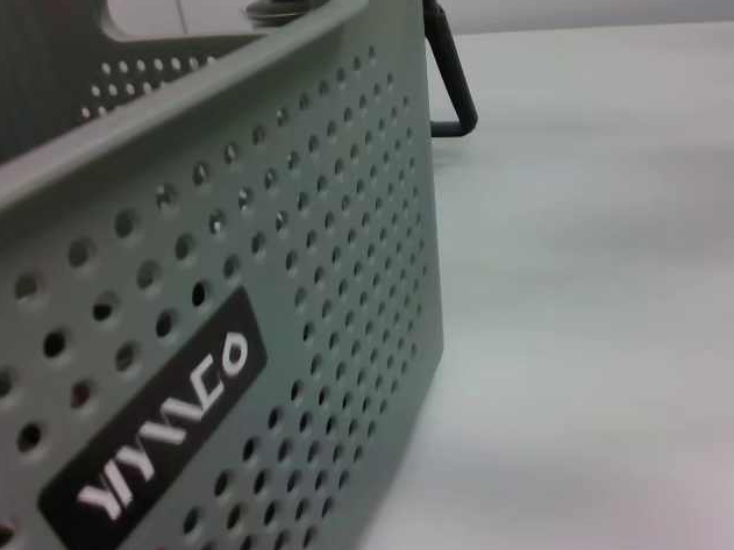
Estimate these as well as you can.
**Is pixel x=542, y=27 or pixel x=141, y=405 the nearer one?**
Pixel x=141, y=405

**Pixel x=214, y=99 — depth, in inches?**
5.3 inches

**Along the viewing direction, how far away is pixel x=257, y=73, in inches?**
5.4 inches

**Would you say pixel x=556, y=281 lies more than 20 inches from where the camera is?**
No

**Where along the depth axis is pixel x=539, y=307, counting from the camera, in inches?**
13.0 inches

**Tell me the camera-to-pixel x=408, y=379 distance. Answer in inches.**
9.8 inches

